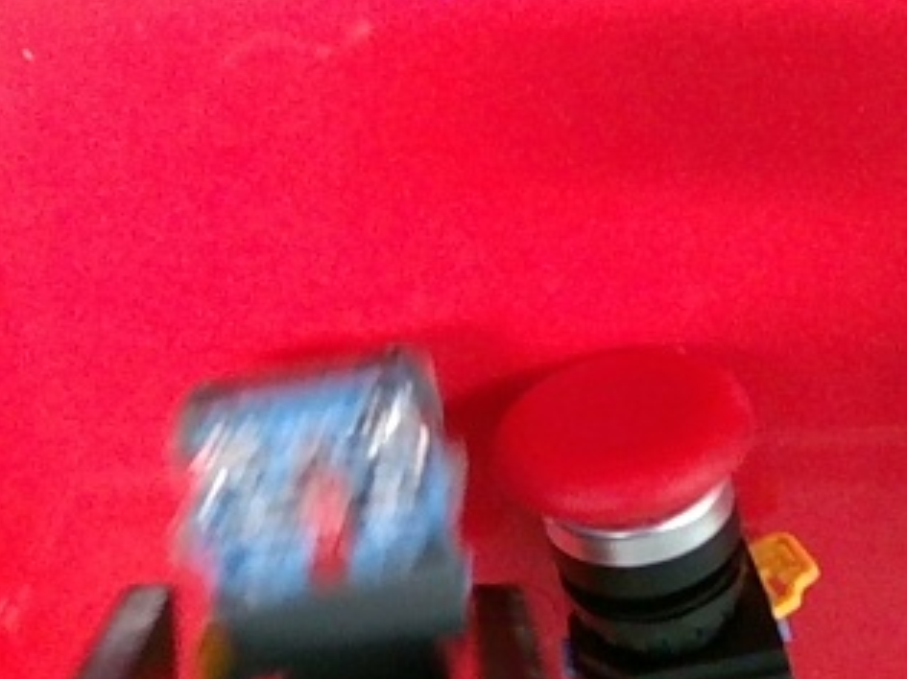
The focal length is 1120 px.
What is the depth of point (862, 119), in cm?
17.0
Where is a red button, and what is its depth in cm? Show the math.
Location: (626, 435)
Edge pixels: (496, 438), (750, 438)
Size in pixels = 750 - 496 = 254 px
Real size ≈ 4.1 cm
Distance = focal length × real size / size in pixels = 1120 × 4.1 / 254 = 18.1 cm
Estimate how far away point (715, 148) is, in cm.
17.3
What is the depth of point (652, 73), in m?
0.17
